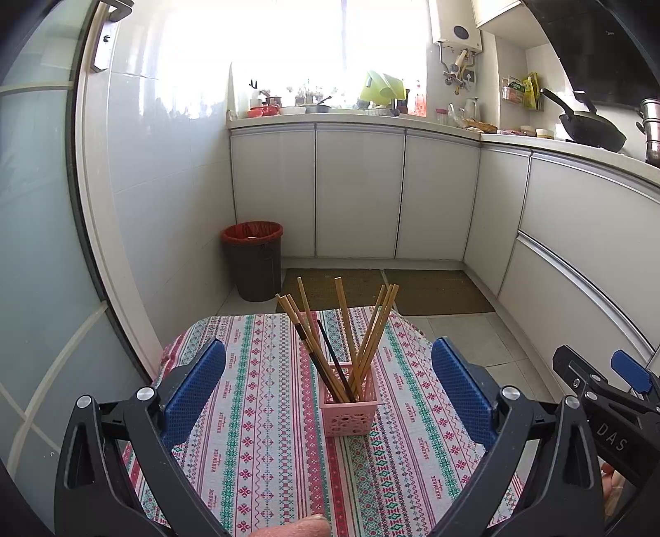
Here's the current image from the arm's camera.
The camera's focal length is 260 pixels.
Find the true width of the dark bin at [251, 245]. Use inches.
8.9 in
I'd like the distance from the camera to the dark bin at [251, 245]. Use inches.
37.7 in
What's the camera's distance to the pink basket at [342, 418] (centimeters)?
30.1 cm
